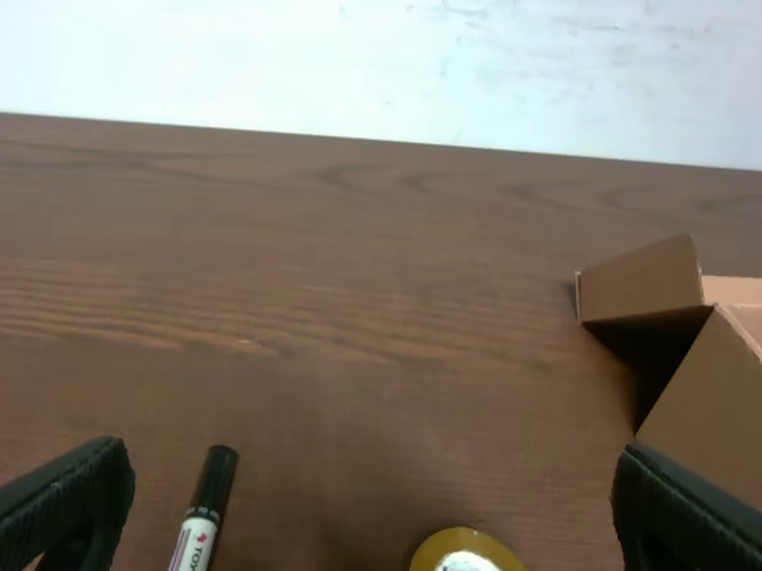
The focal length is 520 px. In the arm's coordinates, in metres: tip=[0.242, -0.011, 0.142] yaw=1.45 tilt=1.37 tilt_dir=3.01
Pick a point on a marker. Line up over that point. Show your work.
Marker: pixel (202, 524)
Going straight down, the gripper lands: below the image
Error right in the image: about -0.063 m
Error up in the image: about 0.060 m
Image right, in the arm's axes = (cos(yaw), sin(yaw)) = (cos(1.45), sin(1.45)) = (0.121, 0.993)
Image up, in the arm's axes = (-sin(yaw), cos(yaw)) = (-0.993, 0.121)
Move = error right * image right + error up * image up = -0.063 * (0.121, 0.993) + 0.060 * (-0.993, 0.121) = (-0.067, -0.055) m
Goal = tip + move = (0.242, -0.011) + (-0.067, -0.055) = (0.175, -0.066) m
Distance to move = sqrt((-0.067)^2 + (-0.055)^2) = 0.087 m
Lined up already (within 0.02 m)? 0.087 >= 0.02, so no
